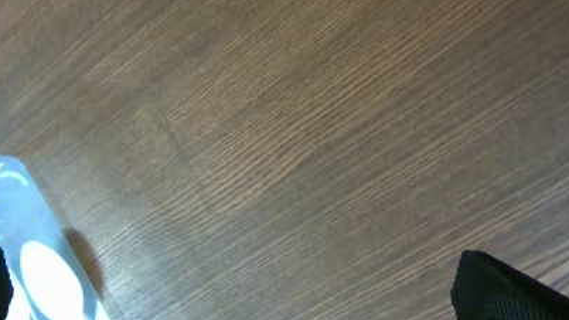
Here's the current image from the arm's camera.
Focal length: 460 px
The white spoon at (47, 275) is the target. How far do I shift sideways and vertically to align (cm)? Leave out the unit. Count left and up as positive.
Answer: (12.6, -16.5)
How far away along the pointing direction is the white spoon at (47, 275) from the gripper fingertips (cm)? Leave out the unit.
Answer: 16.1
